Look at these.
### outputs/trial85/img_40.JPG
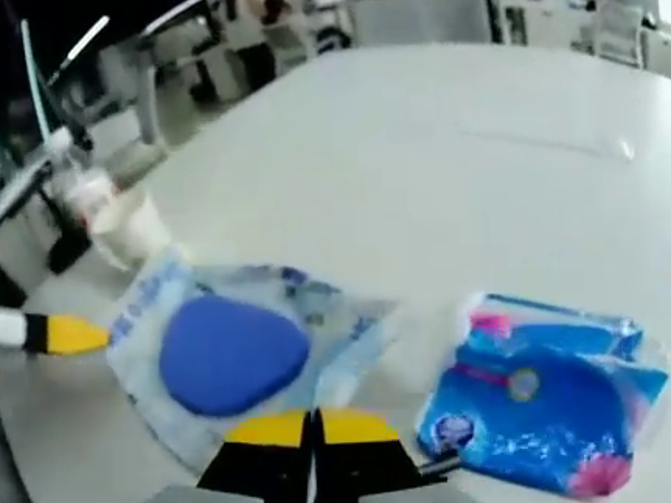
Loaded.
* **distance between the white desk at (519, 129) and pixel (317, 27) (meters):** 3.0
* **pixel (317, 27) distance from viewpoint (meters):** 2.6
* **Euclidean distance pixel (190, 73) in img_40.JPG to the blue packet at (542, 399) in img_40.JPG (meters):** 4.7
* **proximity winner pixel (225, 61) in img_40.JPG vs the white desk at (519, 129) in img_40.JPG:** white desk at (519, 129) in img_40.JPG
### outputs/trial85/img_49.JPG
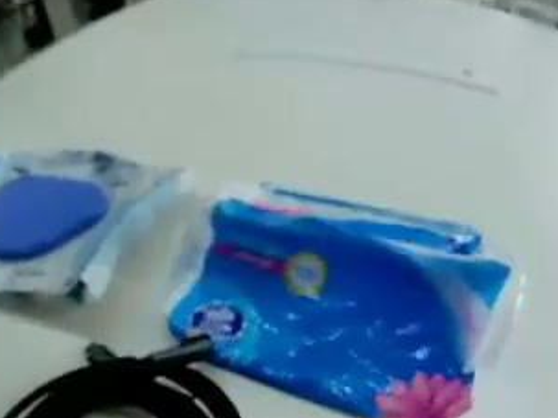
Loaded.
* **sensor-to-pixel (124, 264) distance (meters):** 0.2
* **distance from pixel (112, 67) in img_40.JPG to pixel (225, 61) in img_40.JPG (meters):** 1.9
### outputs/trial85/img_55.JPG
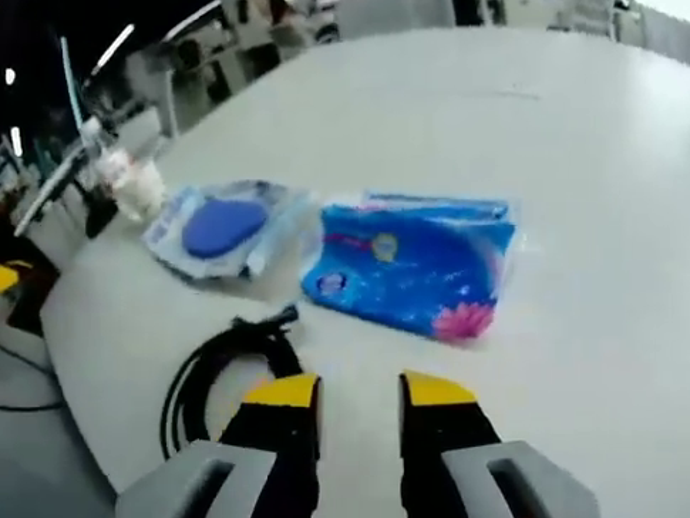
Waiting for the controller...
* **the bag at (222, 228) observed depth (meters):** 0.3
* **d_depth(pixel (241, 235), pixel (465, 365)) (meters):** 0.1
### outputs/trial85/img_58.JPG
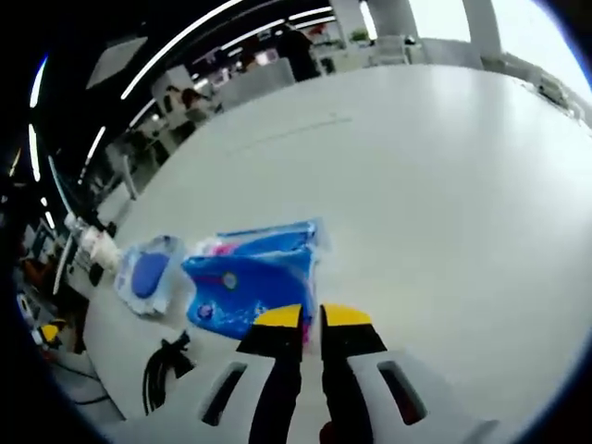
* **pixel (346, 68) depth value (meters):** 2.3
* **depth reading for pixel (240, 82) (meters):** 0.9
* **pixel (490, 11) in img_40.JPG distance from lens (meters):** 1.9
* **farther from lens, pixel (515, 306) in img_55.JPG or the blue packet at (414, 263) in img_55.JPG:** blue packet at (414, 263) in img_55.JPG
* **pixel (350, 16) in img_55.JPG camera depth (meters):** 0.9
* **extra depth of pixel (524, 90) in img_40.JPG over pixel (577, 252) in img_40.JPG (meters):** 0.2
